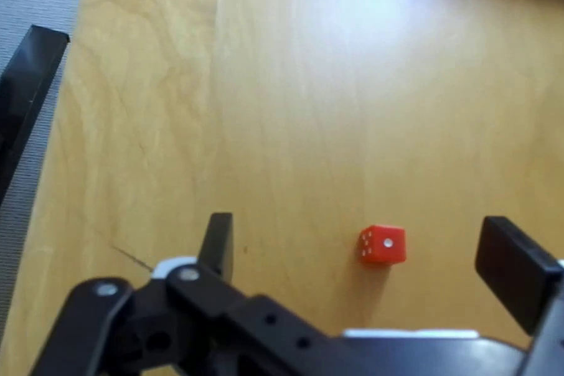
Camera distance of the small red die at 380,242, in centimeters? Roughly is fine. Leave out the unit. 20
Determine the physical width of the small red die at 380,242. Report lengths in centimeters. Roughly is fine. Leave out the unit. 2
